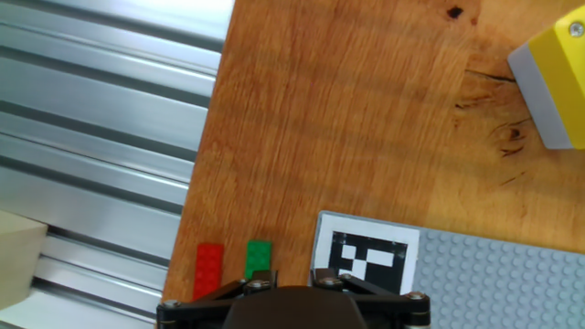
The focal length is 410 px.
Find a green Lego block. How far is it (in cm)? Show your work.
Pixel: (259, 247)
Opposite edges: (247, 258), (270, 260)
Span in the image = √((270 − 247)² + (260 − 258)²) = 23 px
Real span ≈ 1.5 cm
Distance from the camera = focal length × real span / span in the image = 410 × 1.5 / 23 = 26.7 cm
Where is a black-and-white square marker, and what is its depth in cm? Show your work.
Pixel: (368, 249)
Opposite edges: (315, 244), (415, 262)
Span in the image = √((415 − 315)² + (262 − 244)²) = 102 px
Real span ≈ 6.7 cm
Distance from the camera = focal length × real span / span in the image = 410 × 6.7 / 102 = 26.9 cm
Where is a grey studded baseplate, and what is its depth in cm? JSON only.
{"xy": [496, 283], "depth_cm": 27.3}
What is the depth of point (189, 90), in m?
0.294
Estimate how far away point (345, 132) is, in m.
0.283
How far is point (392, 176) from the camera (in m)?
0.280
